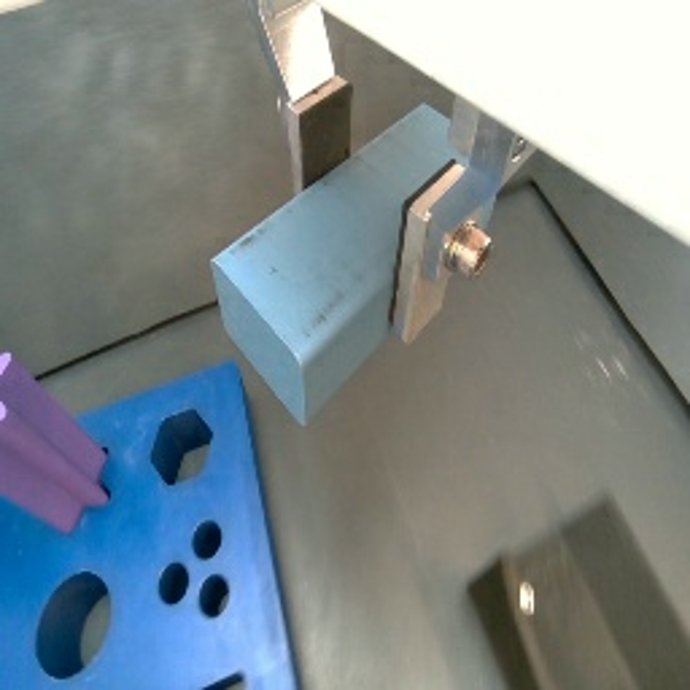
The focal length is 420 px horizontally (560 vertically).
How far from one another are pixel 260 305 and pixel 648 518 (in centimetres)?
34.6

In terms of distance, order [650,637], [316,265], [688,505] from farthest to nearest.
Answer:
[688,505]
[650,637]
[316,265]

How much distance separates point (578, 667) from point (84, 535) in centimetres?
32.9

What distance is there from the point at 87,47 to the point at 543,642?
47.3cm

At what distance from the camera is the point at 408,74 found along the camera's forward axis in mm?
400

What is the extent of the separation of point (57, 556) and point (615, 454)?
41.4 centimetres

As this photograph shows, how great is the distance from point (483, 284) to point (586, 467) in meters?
0.15

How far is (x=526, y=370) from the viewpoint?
0.37 metres

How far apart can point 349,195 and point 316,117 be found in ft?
0.07

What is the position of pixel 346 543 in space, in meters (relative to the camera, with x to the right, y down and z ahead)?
(0.007, 0.110, 0.316)

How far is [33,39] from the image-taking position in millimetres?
322

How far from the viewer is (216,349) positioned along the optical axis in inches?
15.17

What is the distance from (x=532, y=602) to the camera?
0.29m

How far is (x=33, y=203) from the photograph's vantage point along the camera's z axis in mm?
342

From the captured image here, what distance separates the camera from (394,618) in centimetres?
29.5

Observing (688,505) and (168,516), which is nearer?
(168,516)

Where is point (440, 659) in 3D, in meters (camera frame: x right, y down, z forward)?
(0.071, 0.159, 0.285)

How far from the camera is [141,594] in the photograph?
25.6 cm

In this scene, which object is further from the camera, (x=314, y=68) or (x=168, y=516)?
(x=168, y=516)

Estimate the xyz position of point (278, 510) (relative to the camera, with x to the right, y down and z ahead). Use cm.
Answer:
(-4.5, 9.4, 32.6)

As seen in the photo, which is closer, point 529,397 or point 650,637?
point 650,637

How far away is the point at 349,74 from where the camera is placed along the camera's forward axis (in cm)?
38.7

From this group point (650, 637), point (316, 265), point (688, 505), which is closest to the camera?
point (316, 265)
